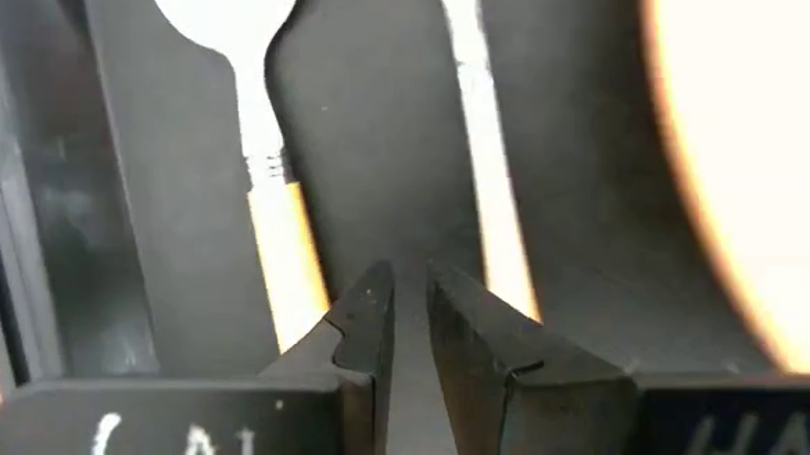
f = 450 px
> i need the depth for the spoon seen at (222, 6)
Options: 41.8 cm | 22.5 cm | 12.1 cm | 6.5 cm
12.1 cm
> Move the jaws to point at the fork seen at (462, 68): how far each way?
Options: right: 1.3 cm / up: 5.0 cm | right: 1.3 cm / down: 5.0 cm
right: 1.3 cm / up: 5.0 cm
> What is the lateral distance, with direction, from the gripper tips to the spoon seen at (222, 6)?
Options: right: 5.0 cm | left: 5.0 cm
left: 5.0 cm
> How far should I advance the hand so its fingertips are level with the fork seen at (462, 68), in cm?
2.0 cm.
